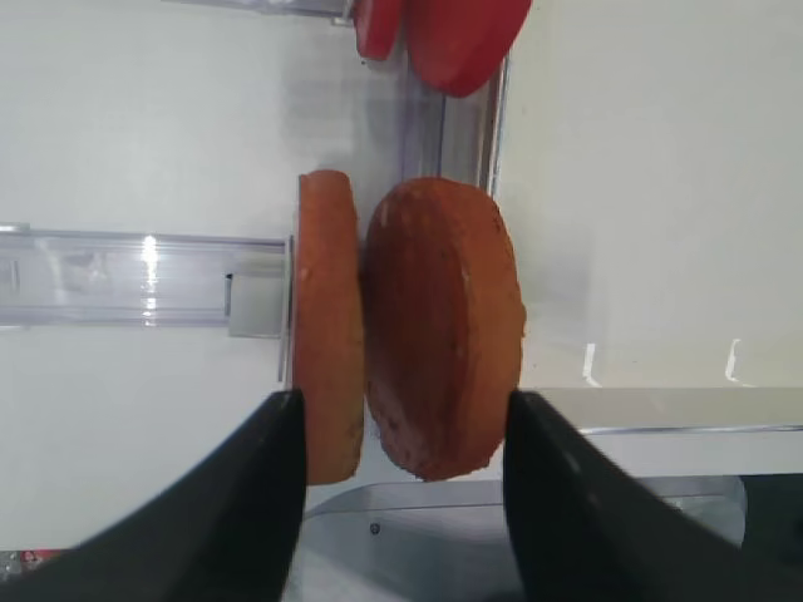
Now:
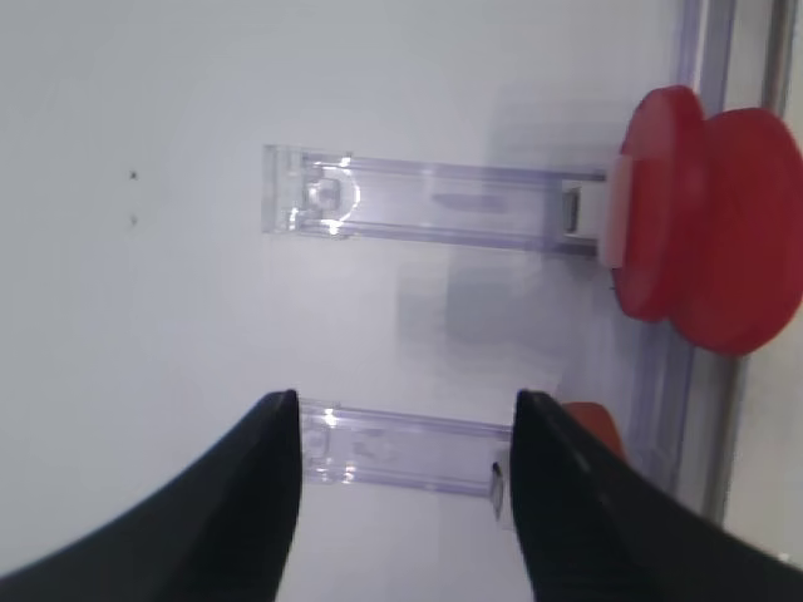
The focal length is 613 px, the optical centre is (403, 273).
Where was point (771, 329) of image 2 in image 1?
[502, 33]
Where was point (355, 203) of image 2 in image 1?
out of view
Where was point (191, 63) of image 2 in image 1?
out of view
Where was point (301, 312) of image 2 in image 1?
out of view
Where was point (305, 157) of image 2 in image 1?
out of view
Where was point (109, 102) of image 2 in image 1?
out of view
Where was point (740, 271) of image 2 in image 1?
out of view
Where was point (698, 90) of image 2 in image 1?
out of view
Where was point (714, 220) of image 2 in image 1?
out of view
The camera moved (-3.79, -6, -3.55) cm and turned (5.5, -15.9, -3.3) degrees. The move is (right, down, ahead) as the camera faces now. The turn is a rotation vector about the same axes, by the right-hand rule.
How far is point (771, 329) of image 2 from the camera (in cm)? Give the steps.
Same point in image 1: (502, 33)
Lens distortion: small
With the camera's turn undone = (502, 33) rotated by (-5.5, 15.9, 3.3) degrees = (696, 92)
Disparity in y = 92 - 329 = -237 px
Pixels from centre = 92 - 273 = -181 px
Depth = (focal length * move down - pixels from centre * move ahead) / disparity = (613 * (-6) - (-181) * (-3.55)) / (-237) = (-3678 - 642.55) / (-237) = -4320.55 / (-237) = 18.2 cm
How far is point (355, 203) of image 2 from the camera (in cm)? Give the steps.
Same point in image 1: out of view, so can't triangulate
Depth ≈ 26.9 cm
